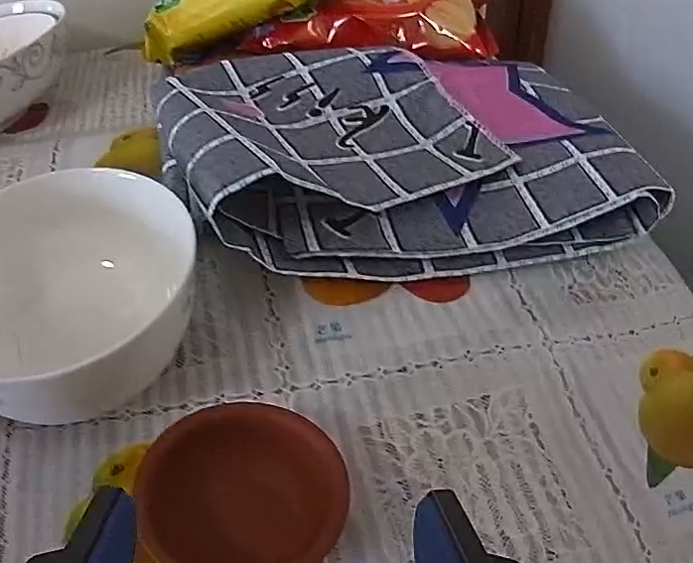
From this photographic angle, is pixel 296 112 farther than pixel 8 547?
Yes

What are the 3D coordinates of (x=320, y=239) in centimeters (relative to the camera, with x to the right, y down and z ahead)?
(-1.2, -1.9, 28.4)

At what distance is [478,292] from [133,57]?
1.271 ft

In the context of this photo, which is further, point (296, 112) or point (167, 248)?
point (296, 112)

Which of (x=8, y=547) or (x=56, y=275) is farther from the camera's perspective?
(x=56, y=275)

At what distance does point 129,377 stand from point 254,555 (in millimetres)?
79

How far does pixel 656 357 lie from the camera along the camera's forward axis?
0.273 metres

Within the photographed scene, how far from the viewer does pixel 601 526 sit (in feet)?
0.691

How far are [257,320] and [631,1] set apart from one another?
439 millimetres

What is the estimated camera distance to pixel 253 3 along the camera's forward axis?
41.7 centimetres

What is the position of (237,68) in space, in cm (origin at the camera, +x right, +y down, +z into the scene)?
(-6.7, -13.9, 37.4)

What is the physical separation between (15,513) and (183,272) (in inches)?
4.64

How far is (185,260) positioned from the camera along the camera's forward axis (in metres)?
0.228

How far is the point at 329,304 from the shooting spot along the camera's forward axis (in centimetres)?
28.8

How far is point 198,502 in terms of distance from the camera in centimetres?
19.4

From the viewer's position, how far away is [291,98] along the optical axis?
35.6cm

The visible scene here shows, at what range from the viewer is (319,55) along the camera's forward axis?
37.7 centimetres

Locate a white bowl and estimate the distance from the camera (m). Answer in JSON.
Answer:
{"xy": [56, 294], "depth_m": 0.266}
